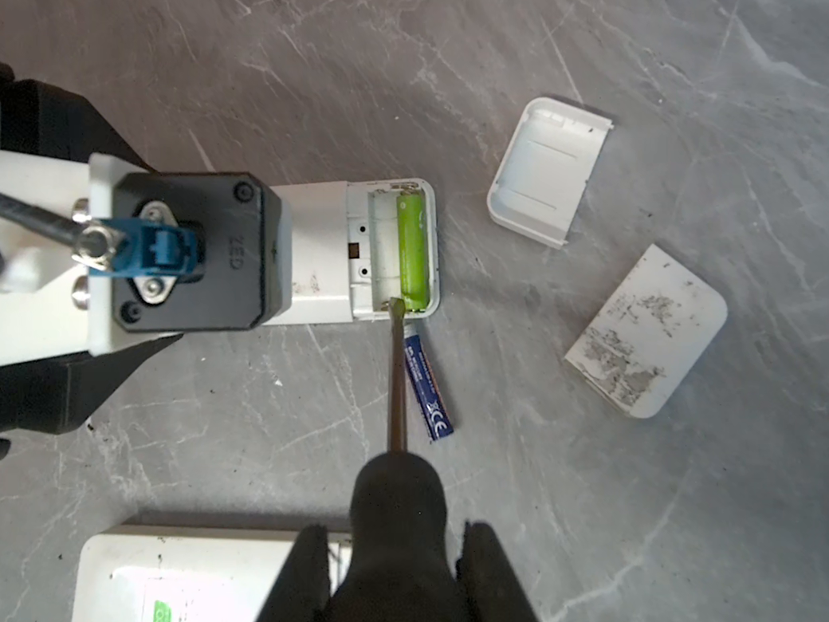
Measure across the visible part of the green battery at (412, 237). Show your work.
Actual size: about 4.5 cm
Edge pixels: (410, 192), (416, 311)
Size in the image = sqrt((416 - 410)^2 + (311 - 192)^2) = 119 px
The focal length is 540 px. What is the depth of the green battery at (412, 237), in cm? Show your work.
Distance from the camera = focal length * actual size / size in the image = 540 * 4.5 / 119 = 20.4 cm
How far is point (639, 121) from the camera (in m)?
0.232
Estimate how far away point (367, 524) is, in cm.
8.3
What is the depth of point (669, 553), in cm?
19.1
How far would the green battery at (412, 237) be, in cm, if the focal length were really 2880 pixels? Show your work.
Distance from the camera = focal length * actual size / size in the image = 2880 * 4.5 / 119 = 108.9 cm
